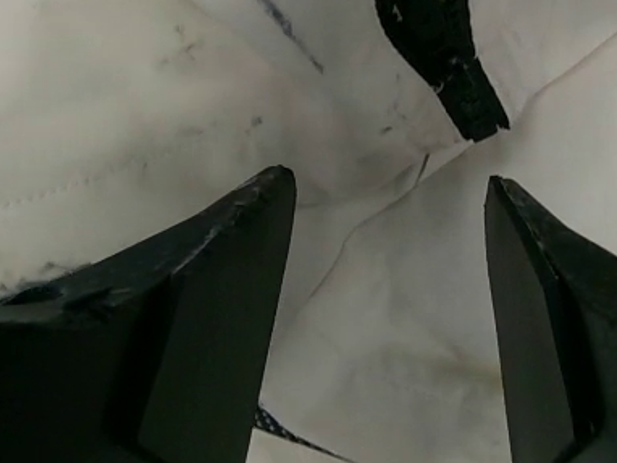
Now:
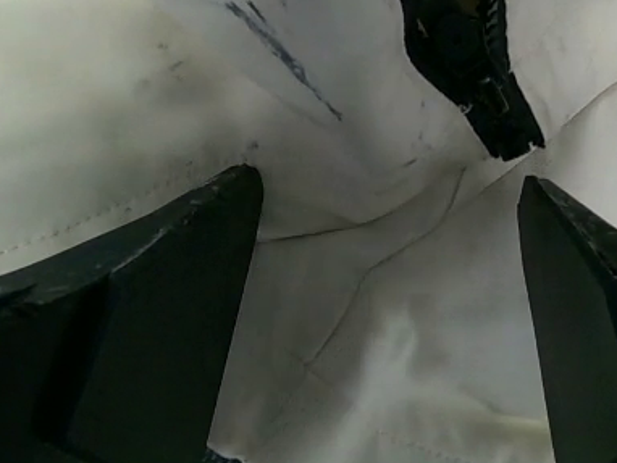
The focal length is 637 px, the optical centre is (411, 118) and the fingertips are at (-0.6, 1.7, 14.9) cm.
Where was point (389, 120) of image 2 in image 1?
[366, 84]
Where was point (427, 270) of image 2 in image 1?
[400, 228]
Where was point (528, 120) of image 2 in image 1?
[493, 102]
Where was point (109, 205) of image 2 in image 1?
[130, 161]
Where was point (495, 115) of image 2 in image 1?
[463, 96]
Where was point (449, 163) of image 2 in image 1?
[421, 135]
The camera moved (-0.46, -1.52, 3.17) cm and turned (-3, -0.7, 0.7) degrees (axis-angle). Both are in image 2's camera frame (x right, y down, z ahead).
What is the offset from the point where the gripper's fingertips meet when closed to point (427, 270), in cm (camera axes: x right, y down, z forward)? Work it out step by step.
Match in image 1: (400, 228)
Lens distortion: small
Corrected for the turn = (400, 228) rotated by (3, 0.7, -0.7) degrees = (409, 194)
Disparity in y = 194 - 270 = -76 px
Pixels from centre = 194 - 118 = 76 px
Depth = (focal length * move down - pixels from centre * move ahead) / disparity = (637 * (-1.52) - 76 * 3.17) / (-76) = (-968.24 - 240.92) / (-76) = -1209.16 / (-76) = 15.9 cm
Right of the camera = (x - centre x) * depth / focal length = (427 - 411) * 15.9 / 637 = 0.4 cm
Down from the camera = (y - centre y) * depth / focal length = (270 - 118) * 15.9 / 637 = 3.8 cm
From the fingertips = (right, down, depth) - fingertips = (0.4, 3.8, 15.9) - (-0.6, 1.7, 14.9) = (1.0, 2.1, 1.0) cm
If I closed now, would that point be between the fingertips? no
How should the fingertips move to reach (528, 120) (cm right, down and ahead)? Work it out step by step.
Match in image 1: (493, 102)
Lens distortion: small
Corrected for the turn = (493, 102) rotated by (3, 0.7, -0.7) degrees = (501, 67)
Disparity in y = 67 - 120 = -53 px
Pixels from centre = 67 - 118 = -51 px
Depth = (focal length * move down - pixels from centre * move ahead) / disparity = (637 * (-1.52) - (-51) * 3.17) / (-53) = (-968.24 - (-161.67)) / (-53) = -806.57 / (-53) = 15.2 cm
Right of the camera = (x - centre x) * depth / focal length = (528 - 411) * 15.2 / 637 = 2.8 cm
Down from the camera = (y - centre y) * depth / focal length = (120 - 118) * 15.2 / 637 = 0.0 cm
From the fingertips = (right, down, depth) - fingertips = (2.8, 0.0, 15.2) - (-0.6, 1.7, 14.9) = (3.4, -1.7, 0.3) cm
If I closed now, would that point be between the fingertips? maybe
